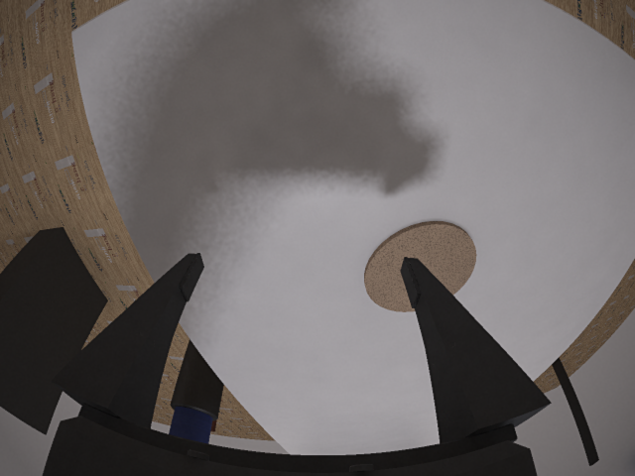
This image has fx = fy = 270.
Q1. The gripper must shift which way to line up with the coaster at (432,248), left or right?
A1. right

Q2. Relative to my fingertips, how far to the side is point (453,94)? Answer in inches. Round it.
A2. right by 3 inches

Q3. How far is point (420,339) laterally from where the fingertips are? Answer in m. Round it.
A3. right by 0.11 meters

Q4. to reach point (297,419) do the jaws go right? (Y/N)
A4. N

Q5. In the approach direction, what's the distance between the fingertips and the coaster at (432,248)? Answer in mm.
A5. 49 millimeters

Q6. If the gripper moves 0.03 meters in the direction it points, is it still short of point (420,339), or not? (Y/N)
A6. Y

